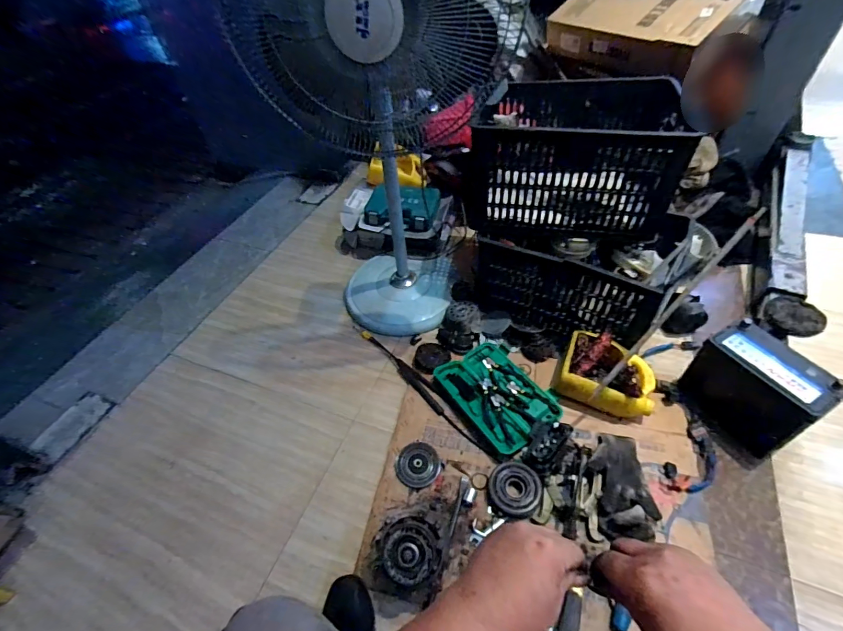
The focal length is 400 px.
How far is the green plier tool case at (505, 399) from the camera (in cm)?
103.4
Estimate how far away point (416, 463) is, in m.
0.92
